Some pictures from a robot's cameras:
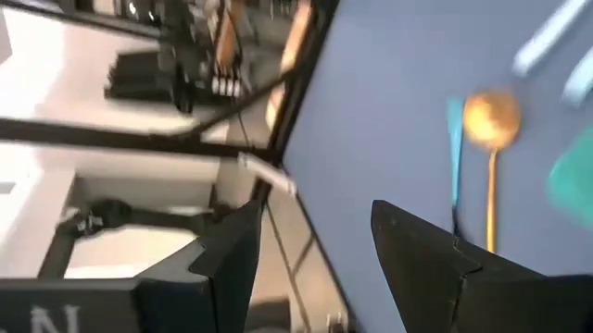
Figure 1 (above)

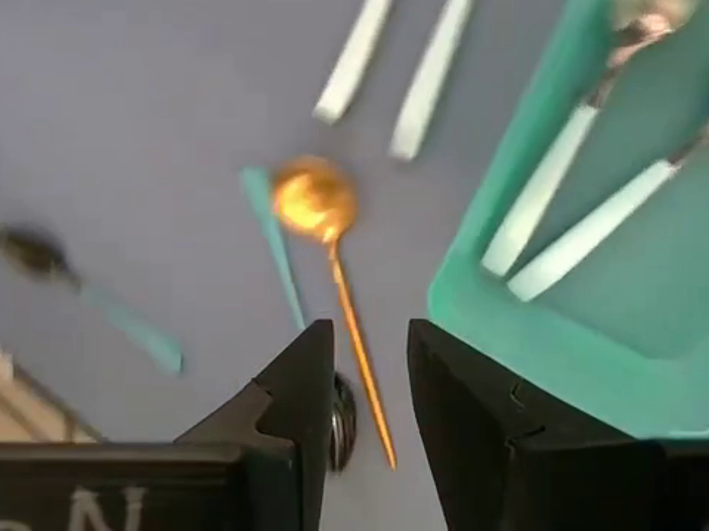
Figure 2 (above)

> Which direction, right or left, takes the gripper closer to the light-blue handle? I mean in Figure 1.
right
